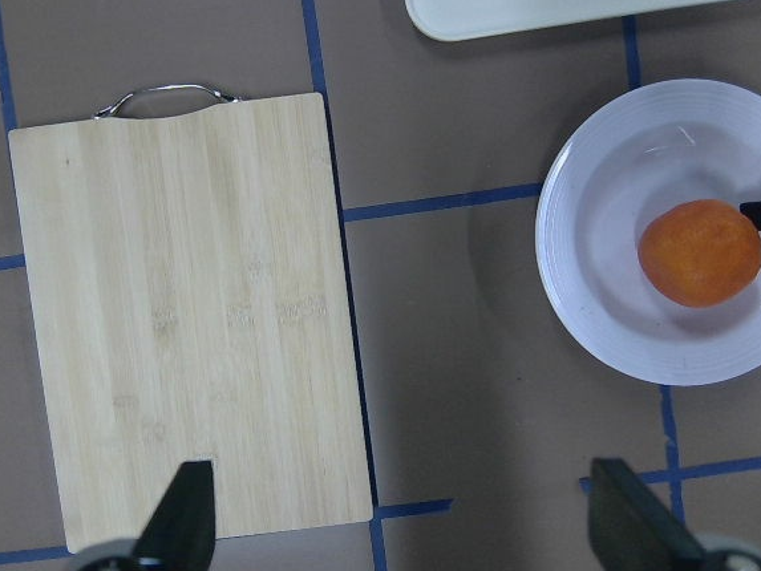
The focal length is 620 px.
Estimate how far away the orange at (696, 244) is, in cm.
41.7
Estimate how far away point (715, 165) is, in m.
0.471
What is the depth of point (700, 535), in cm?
49.5
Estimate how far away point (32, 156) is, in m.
0.473
